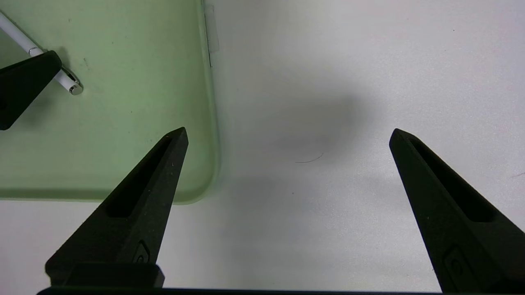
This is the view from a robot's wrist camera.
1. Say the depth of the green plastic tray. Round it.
It's about 8 inches away.
